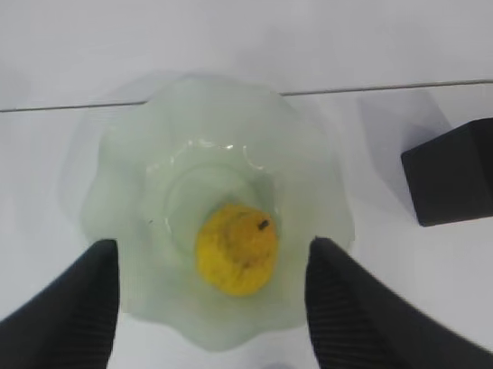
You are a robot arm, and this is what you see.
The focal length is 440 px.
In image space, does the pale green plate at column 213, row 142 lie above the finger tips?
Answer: Yes.
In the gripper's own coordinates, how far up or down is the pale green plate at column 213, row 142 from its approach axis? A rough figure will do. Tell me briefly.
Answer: Move the gripper 6 centimetres down.
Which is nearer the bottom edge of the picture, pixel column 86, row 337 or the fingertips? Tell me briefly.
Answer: Pixel column 86, row 337 is nearer the bottom of the picture than the fingertips.
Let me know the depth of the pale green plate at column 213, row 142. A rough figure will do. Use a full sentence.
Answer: The distance between the lens and the pale green plate is 41 centimetres.
